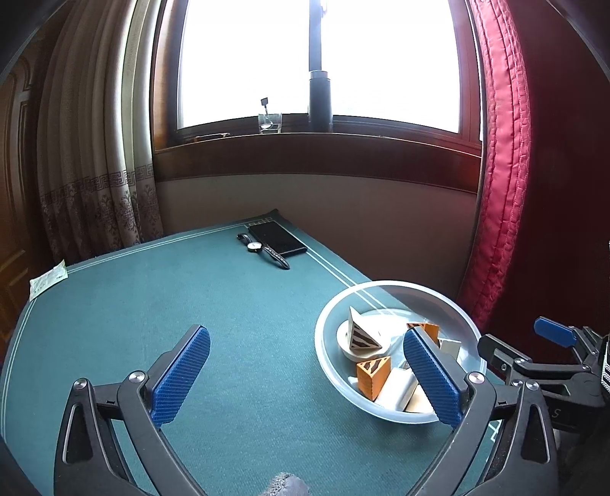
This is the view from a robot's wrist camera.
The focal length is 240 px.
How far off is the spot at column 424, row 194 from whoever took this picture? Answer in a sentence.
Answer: Measured from the camera, the spot at column 424, row 194 is 57.7 cm away.
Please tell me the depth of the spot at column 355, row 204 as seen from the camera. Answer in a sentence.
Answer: The spot at column 355, row 204 lies at roughly 62.9 cm from the camera.
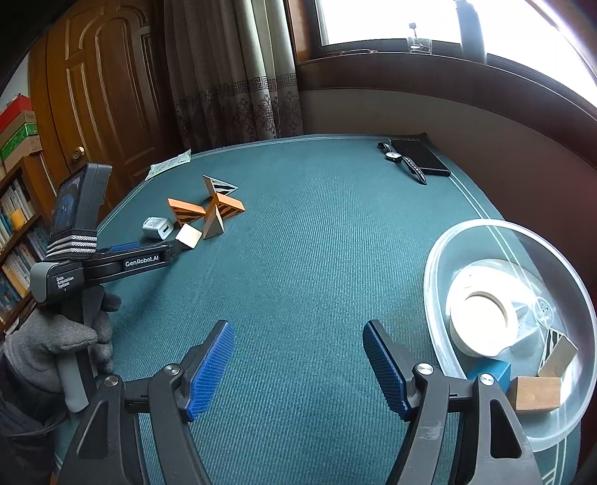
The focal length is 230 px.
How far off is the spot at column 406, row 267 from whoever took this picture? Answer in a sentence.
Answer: Measured from the camera, the spot at column 406, row 267 is 20.1 cm away.
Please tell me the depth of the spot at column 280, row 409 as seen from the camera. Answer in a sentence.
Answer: The spot at column 280, row 409 lies at roughly 13.2 cm from the camera.
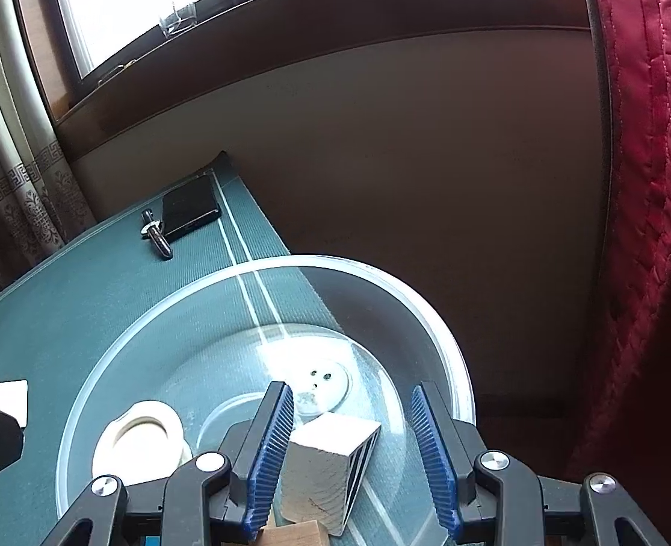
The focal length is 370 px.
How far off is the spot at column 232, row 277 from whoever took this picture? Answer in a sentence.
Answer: Measured from the camera, the spot at column 232, row 277 is 24.9 cm away.
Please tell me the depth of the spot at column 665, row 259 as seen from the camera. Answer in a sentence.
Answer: The spot at column 665, row 259 lies at roughly 20.8 cm from the camera.
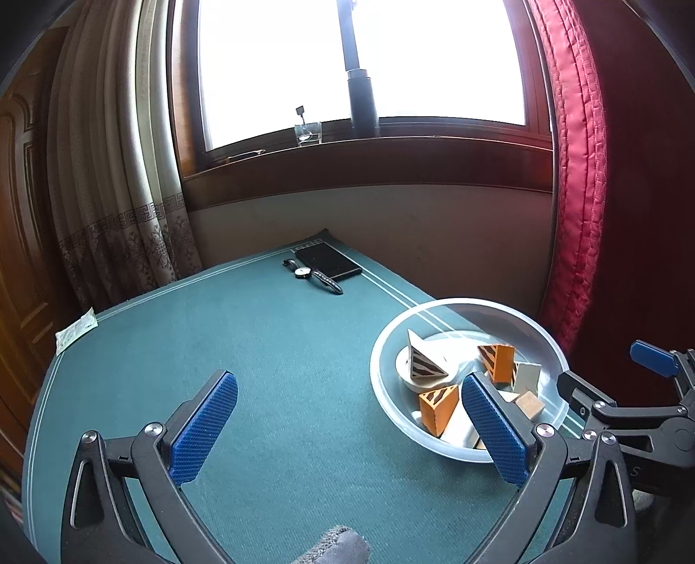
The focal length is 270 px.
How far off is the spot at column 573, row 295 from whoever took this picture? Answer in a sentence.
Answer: Measured from the camera, the spot at column 573, row 295 is 39.4 cm away.
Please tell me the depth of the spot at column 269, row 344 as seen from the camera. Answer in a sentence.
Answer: The spot at column 269, row 344 lies at roughly 35.1 cm from the camera.
